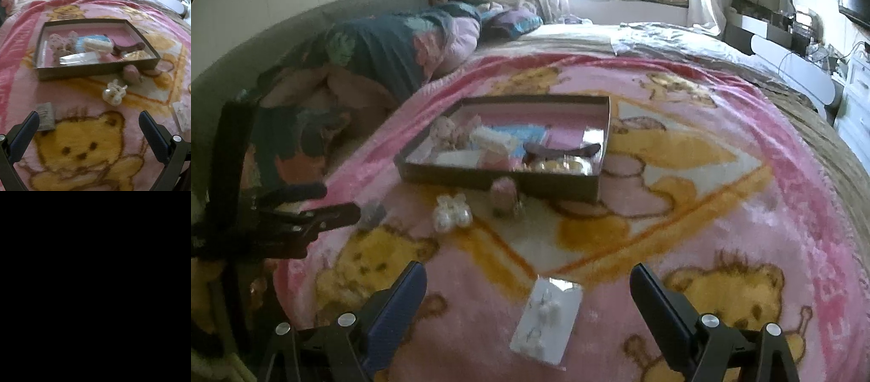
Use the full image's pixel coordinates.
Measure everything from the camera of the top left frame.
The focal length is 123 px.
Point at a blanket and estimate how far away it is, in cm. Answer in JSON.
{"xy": [78, 151], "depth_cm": 16.2}
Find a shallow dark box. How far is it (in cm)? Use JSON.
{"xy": [88, 72], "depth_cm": 25.8}
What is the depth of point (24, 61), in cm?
29.4
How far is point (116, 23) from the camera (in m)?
0.41
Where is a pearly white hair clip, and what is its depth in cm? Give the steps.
Location: (114, 92)
Endpoints: (108, 103), (118, 85)
Span in pixels = sqrt((118 - 108)^2 + (103 - 85)^2) = 21 px
Physical span: about 3.7 cm
Depth = focal length * physical span / span in pixels = 123 * 3.7 / 21 = 21.7 cm
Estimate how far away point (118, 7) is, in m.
0.62
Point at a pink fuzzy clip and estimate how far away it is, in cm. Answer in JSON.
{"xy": [131, 73], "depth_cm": 24.1}
